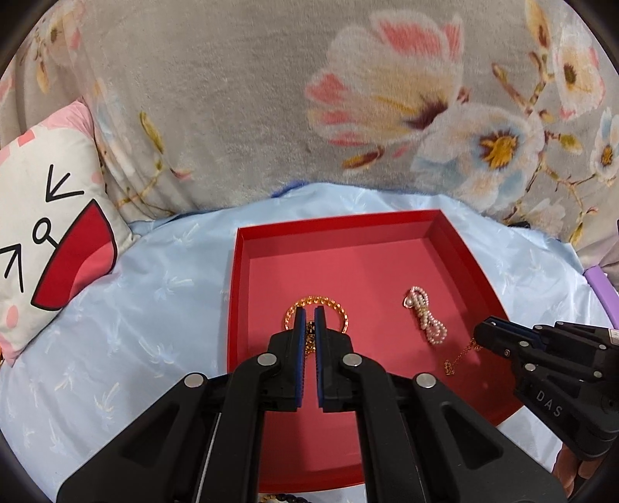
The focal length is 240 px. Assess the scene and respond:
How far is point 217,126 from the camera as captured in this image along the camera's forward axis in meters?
0.25

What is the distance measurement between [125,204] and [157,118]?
0.21 metres

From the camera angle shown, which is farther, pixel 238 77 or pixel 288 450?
pixel 238 77

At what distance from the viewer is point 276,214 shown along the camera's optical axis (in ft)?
1.01

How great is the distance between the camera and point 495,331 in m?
0.12

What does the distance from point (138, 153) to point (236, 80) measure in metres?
0.20

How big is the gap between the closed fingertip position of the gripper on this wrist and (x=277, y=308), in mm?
107

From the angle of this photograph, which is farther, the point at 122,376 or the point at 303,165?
the point at 303,165

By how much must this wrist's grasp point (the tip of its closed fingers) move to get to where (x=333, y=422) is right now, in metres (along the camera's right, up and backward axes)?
(0.019, -0.104, -0.025)

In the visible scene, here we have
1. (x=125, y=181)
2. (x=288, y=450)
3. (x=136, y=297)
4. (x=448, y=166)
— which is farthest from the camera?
(x=125, y=181)

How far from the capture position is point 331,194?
311 millimetres

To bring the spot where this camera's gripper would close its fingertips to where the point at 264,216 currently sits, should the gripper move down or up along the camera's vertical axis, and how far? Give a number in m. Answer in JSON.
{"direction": "up", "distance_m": 0.081}

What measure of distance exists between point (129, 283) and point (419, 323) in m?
0.34

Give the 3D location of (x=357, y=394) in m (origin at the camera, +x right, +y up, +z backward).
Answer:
(0.015, -0.044, -0.062)

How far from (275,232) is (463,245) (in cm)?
21.0

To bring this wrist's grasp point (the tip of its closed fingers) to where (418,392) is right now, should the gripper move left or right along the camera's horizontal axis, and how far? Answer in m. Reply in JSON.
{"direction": "right", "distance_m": 0.031}

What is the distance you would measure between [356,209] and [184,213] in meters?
0.27

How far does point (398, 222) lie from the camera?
10.50 inches

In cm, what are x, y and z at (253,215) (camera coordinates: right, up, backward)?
(-7.7, 5.0, -31.9)

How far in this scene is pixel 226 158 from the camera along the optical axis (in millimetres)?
289

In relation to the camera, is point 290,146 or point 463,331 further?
point 290,146

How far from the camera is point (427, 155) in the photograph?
0.866ft

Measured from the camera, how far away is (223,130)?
25.8 cm

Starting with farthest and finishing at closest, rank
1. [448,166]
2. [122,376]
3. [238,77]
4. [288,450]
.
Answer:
[448,166], [238,77], [122,376], [288,450]

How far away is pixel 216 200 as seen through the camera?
1.113ft

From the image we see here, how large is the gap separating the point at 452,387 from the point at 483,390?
0.131 feet

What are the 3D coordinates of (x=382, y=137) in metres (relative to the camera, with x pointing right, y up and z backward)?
(0.088, 0.137, -0.253)
